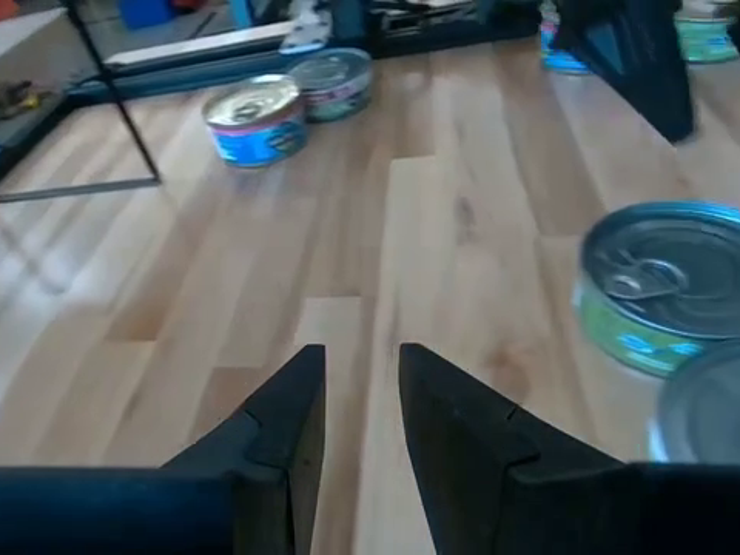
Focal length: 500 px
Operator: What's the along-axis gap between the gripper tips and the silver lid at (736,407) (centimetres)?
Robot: Roughly 4.8 centimetres.
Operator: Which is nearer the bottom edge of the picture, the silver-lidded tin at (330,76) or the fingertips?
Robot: The fingertips are closer to the bottom edge than the silver-lidded tin at (330,76).
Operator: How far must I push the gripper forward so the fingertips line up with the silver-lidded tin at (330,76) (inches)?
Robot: Roughly 15.4 inches ahead of the tips.
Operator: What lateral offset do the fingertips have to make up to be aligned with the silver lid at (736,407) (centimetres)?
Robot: Something like 13.1 centimetres right.
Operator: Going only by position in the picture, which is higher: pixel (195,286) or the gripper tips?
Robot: In the picture, pixel (195,286) appears higher than the gripper tips.
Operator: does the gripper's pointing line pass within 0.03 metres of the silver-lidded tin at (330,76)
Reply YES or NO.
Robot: NO.
